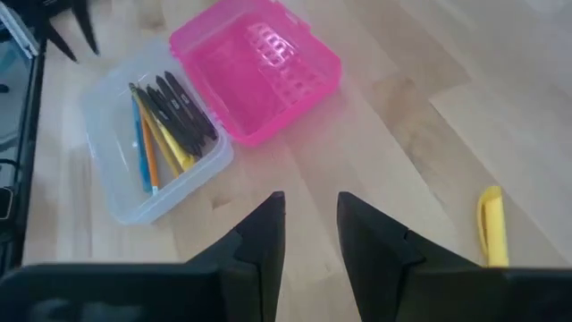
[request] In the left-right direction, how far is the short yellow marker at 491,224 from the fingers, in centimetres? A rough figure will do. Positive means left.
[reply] -14
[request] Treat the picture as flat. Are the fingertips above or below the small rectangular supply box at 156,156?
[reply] Below.
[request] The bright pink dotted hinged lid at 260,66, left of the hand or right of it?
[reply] left
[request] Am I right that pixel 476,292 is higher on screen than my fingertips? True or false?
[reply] False.
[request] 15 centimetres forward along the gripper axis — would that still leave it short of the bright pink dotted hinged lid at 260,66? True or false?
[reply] True.
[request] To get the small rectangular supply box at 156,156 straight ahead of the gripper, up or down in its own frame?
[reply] down
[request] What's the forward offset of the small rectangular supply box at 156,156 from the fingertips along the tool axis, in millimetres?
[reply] 217
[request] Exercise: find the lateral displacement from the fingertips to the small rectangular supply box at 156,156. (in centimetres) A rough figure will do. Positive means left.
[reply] +16
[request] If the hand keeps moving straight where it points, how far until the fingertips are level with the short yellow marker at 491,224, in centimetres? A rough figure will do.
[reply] 8
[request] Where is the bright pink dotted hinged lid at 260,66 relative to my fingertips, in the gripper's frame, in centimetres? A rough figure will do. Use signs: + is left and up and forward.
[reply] [+4, +4, +27]
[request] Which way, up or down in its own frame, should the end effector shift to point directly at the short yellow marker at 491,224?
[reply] down
